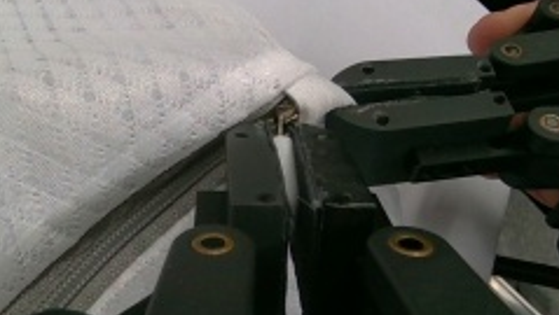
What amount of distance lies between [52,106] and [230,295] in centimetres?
8.6

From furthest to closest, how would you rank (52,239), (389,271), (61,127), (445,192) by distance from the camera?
(445,192) → (61,127) → (52,239) → (389,271)

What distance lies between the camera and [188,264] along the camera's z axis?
67 millimetres

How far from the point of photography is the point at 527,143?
0.12m

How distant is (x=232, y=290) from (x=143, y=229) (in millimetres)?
59

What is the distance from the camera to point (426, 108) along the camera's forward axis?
0.13 meters

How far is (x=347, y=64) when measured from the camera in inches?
9.22

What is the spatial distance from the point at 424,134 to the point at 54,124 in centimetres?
9.0

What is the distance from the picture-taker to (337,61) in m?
0.23

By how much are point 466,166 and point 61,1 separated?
130mm

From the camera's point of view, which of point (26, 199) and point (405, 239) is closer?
point (405, 239)

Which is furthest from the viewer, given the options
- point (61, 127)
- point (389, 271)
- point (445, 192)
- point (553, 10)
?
point (445, 192)

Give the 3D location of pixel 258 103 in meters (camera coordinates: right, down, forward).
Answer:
(-0.006, -0.014, 0.130)

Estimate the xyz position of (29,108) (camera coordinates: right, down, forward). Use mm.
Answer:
(-63, -12, 122)

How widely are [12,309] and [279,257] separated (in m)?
0.06

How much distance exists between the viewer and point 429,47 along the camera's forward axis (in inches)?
11.08

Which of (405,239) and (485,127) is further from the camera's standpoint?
(485,127)

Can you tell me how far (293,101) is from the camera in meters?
0.13

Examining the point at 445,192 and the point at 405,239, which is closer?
the point at 405,239

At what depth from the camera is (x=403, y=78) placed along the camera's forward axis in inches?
5.70

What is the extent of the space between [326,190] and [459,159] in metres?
0.06

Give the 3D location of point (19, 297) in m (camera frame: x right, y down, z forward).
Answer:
(-0.051, 0.028, 0.096)

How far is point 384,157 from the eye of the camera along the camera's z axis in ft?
0.42
